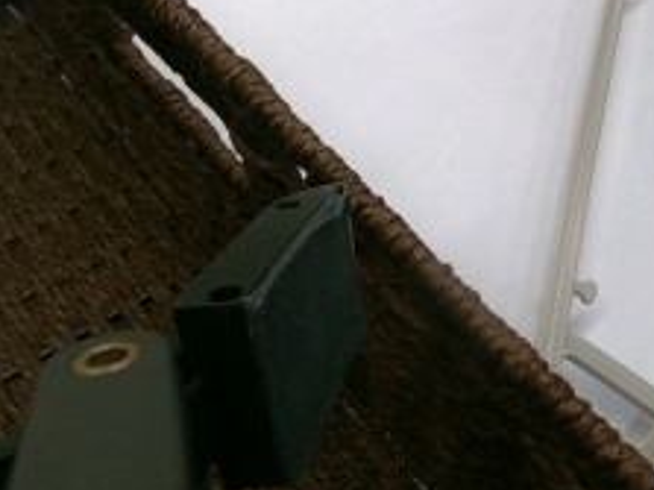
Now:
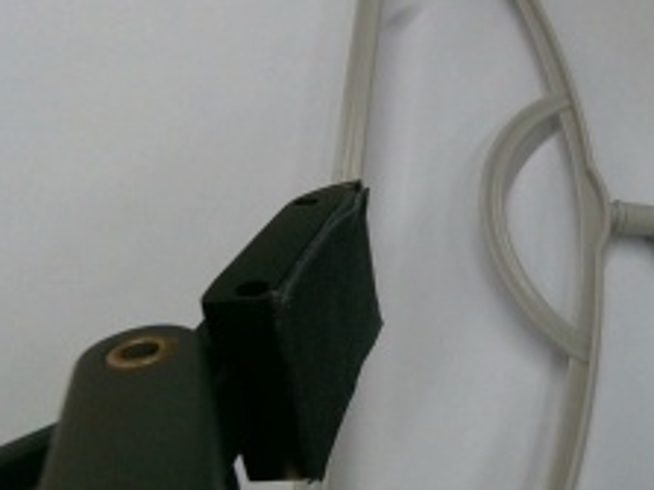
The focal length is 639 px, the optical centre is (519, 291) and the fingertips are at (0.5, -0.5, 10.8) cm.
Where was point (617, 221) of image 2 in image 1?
out of view
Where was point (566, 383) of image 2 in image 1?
out of view
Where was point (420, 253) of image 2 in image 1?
[633, 157]
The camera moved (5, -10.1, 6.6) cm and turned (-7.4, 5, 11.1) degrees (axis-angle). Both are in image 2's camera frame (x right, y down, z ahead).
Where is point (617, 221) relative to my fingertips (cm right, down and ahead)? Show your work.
In image 1: out of view, so can't triangulate
Depth by eye ≈ 25.2 cm
Right of the camera = (x − centre x) × depth / focal length = (617 − 519) × 25.2 / 639 = 3.9 cm
Down from the camera = (y − centre y) × depth / focal length = (221 − 291) × 25.2 / 639 = -2.8 cm
Offset = (right, down, depth) − fingertips = (3.9, -2.8, 25.2) − (0.5, -0.5, 10.8) = (3.4, -2.3, 14.4) cm
Would closing now pinch that exact spot? no
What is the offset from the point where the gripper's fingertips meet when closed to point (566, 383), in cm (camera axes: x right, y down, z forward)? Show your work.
In image 1: out of view, so can't triangulate
Depth by eye ≈ 22.7 cm
Right of the camera = (x − centre x) × depth / focal length = (566 − 519) × 22.7 / 639 = 1.7 cm
Down from the camera = (y − centre y) × depth / focal length = (383 − 291) × 22.7 / 639 = 3.3 cm
Offset = (right, down, depth) − fingertips = (1.7, 3.3, 22.7) − (0.5, -0.5, 10.8) = (1.2, 3.8, 11.9) cm
Would closing now pinch that exact spot? no
